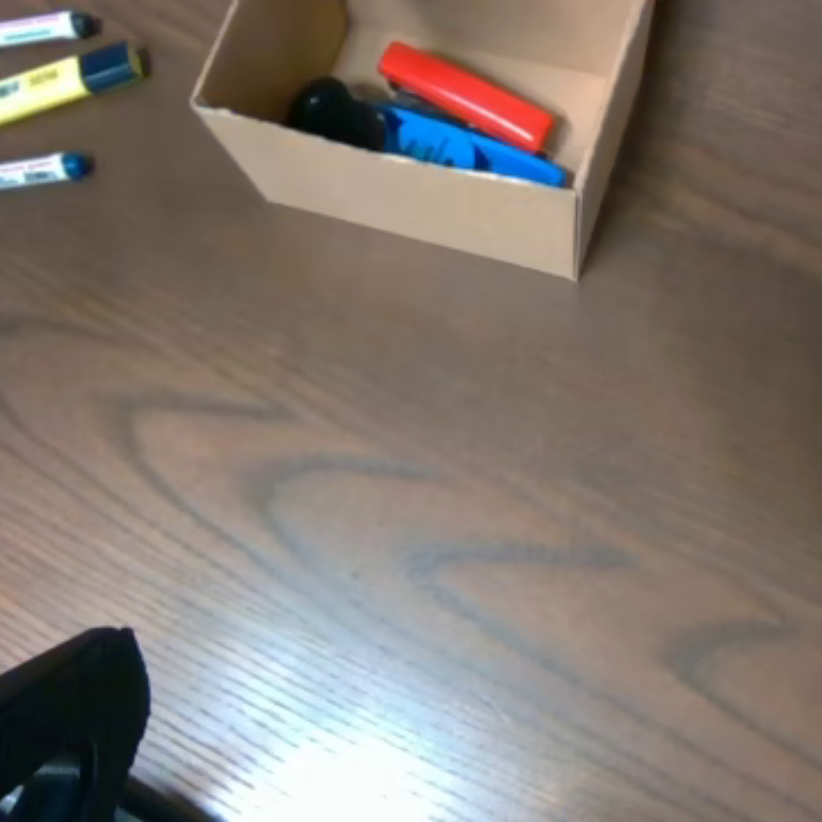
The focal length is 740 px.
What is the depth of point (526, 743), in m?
0.36
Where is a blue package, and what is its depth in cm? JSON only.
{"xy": [425, 138], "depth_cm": 40.7}
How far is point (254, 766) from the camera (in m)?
0.37
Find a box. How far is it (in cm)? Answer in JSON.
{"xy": [555, 49], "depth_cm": 42.9}
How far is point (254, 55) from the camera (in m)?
0.38
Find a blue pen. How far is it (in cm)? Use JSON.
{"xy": [65, 167], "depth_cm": 44.3}
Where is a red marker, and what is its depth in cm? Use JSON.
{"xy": [425, 76], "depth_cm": 40.2}
